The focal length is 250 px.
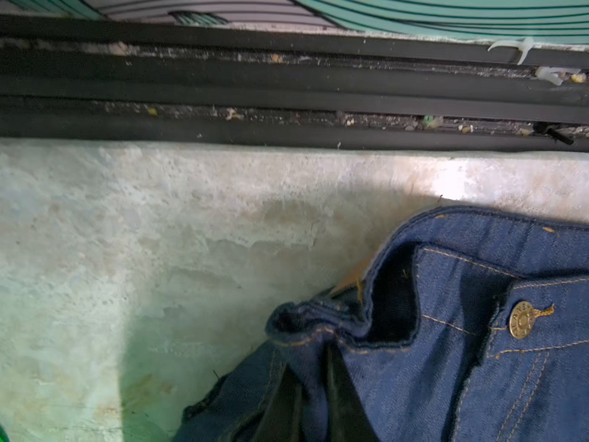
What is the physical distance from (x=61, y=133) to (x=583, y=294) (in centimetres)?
31.6

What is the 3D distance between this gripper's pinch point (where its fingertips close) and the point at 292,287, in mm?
58

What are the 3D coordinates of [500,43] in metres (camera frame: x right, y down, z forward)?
(0.140, -0.113, 0.157)

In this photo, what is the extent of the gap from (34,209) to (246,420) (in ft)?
0.530

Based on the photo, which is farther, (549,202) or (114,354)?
(114,354)

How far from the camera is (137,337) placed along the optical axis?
0.163 m

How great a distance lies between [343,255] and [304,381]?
0.261ft

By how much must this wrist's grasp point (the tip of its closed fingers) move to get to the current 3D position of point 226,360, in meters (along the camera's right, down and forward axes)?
(-0.050, 0.035, 0.070)

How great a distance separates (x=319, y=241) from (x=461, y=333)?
9.9cm

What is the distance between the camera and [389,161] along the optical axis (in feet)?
0.433

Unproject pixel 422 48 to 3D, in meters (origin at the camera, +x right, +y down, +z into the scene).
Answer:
(0.088, -0.110, 0.161)

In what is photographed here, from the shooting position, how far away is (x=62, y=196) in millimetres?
145

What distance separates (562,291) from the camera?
13.2cm

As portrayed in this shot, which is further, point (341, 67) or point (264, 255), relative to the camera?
point (341, 67)

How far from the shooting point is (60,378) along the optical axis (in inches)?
6.77

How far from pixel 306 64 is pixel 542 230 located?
0.574 feet

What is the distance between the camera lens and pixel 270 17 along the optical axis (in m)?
0.158

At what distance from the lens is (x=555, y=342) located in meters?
0.138

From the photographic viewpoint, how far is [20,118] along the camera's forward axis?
0.154m

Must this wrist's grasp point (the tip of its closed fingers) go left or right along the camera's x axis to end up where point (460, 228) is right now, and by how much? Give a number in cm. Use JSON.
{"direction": "right", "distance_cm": 8.6}

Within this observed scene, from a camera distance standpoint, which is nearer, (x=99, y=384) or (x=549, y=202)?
(x=549, y=202)

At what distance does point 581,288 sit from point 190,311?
233mm

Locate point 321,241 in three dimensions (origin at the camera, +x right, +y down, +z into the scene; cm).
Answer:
(1.6, 1.1, 14.4)

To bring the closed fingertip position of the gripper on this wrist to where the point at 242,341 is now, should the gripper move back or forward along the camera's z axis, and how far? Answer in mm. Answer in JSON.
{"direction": "forward", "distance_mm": 67}

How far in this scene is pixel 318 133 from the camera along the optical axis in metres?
0.150
